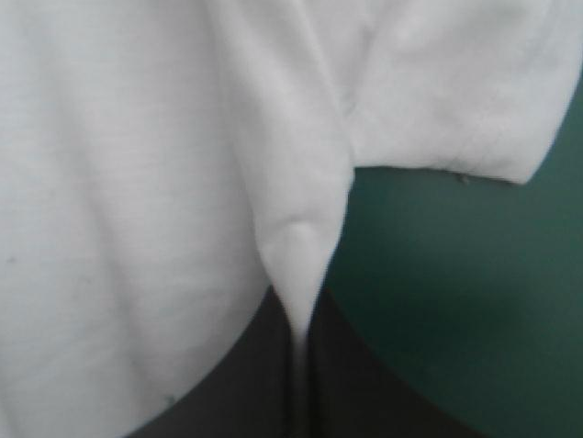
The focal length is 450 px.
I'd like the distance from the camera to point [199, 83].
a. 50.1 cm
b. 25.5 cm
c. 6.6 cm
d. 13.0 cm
d
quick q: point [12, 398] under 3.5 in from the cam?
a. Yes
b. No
b
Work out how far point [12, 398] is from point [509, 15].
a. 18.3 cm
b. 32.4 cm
a
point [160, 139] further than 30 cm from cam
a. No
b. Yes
a
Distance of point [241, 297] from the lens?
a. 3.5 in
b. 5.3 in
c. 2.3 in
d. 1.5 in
b
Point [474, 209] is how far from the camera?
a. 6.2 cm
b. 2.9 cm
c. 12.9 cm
c
